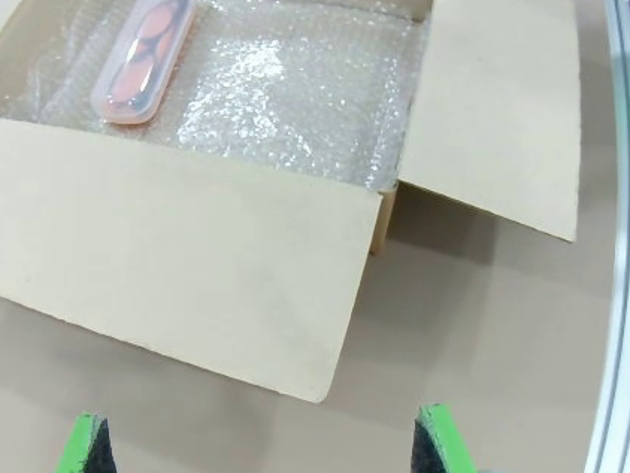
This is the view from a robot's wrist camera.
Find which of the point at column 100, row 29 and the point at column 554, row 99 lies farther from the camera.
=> Probably the point at column 100, row 29.
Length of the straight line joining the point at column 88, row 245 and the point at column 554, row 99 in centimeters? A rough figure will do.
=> Close to 34 centimeters.
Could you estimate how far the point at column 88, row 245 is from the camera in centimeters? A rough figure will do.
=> Its depth is about 33 centimeters.
